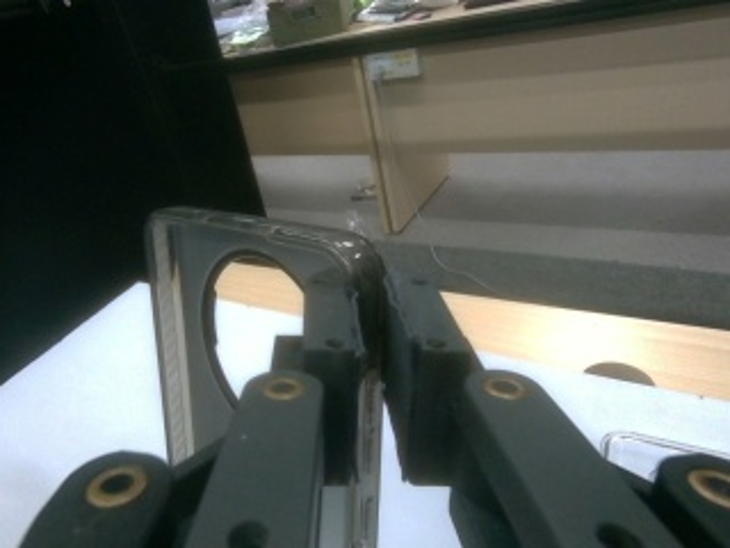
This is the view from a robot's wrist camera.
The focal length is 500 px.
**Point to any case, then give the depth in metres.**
(179, 332), 0.17 m

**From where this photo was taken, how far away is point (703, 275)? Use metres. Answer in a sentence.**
It's roughly 1.50 m from the lens.

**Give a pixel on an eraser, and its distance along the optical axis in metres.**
No eraser in view, so I can't say.

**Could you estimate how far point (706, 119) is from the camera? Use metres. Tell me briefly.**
1.37 m or so.

